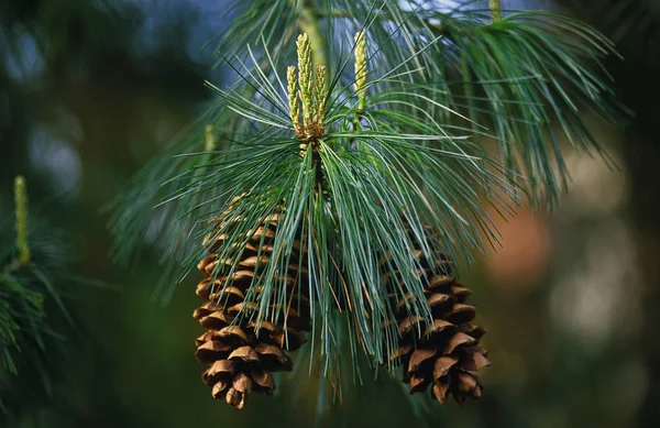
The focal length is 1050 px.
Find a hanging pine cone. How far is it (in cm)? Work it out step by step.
Pixel: (237, 317)
Opposite edges: (239, 407), (267, 218)
Apparent size = sqrt((267 - 239)^2 + (407 - 218)^2) = 191 px
Real size ≈ 14.5 cm
Distance from the camera = focal length * real size / apparent size = 1050 * 14.5 / 191 = 79.7 cm
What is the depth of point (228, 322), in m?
0.797
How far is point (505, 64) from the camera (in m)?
0.974
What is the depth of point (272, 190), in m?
0.809
